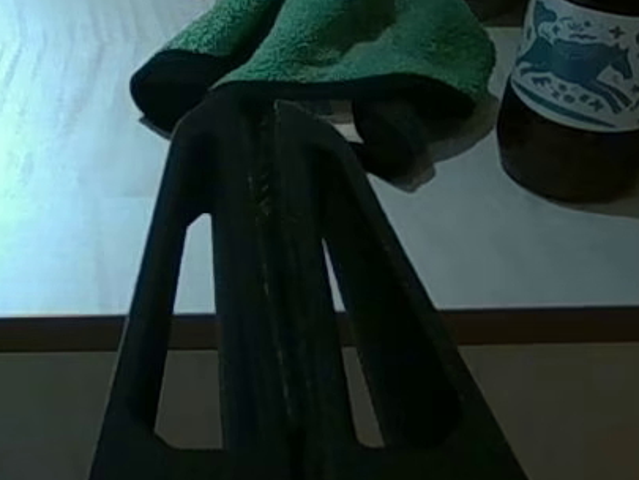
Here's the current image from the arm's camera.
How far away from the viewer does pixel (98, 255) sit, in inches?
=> 15.6 inches
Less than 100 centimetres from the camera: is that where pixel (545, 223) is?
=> yes
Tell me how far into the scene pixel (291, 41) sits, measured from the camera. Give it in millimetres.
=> 428 millimetres
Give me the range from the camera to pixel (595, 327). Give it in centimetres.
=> 41.7 centimetres
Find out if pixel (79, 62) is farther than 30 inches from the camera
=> no
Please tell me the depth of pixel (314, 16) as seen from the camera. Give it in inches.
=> 17.0 inches
